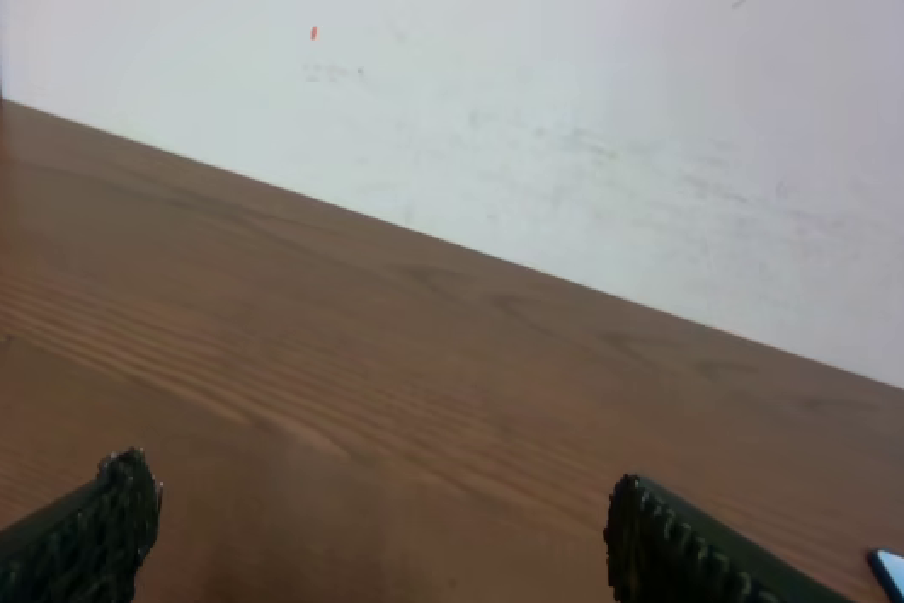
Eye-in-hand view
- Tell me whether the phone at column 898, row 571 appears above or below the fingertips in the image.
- Below
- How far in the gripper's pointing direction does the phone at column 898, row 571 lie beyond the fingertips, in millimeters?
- ~170 mm
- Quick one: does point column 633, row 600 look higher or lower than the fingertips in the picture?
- Lower
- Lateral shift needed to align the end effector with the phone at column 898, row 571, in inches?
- Right: 12.9 in
